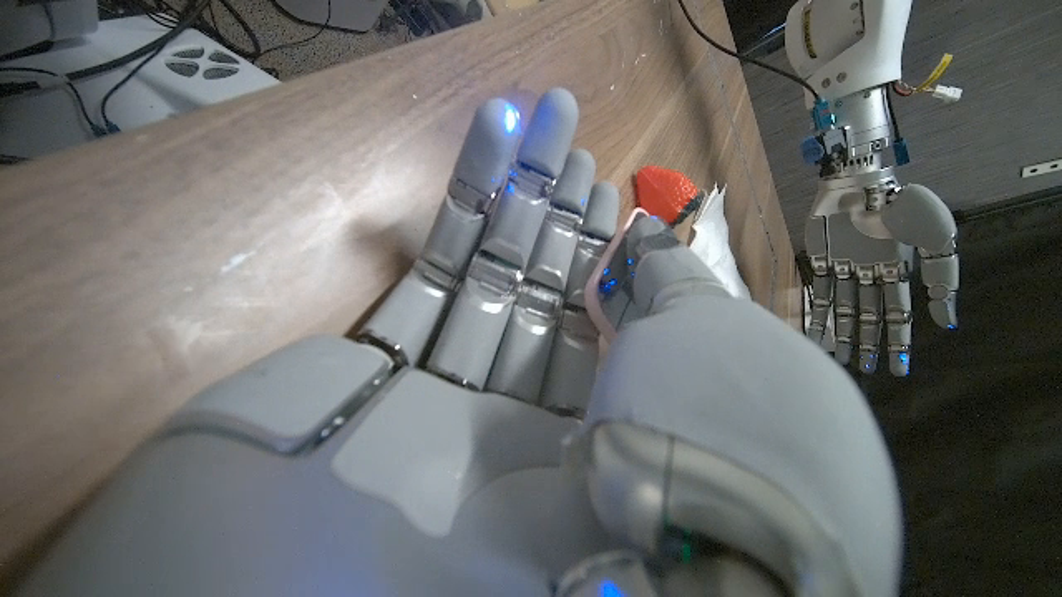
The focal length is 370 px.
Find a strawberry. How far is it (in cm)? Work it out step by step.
Position in the image: (667, 188)
Edges: (633, 176), (695, 210)
Span in pixels = sqrt((695 - 633)^2 + (210 - 176)^2) = 71 px
Physical span: about 5.2 cm
Distance from the camera = focal length * physical span / span in pixels = 370 * 5.2 / 71 = 27.1 cm
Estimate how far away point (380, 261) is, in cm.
13.1
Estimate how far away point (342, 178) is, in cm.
12.5
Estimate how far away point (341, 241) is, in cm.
12.2
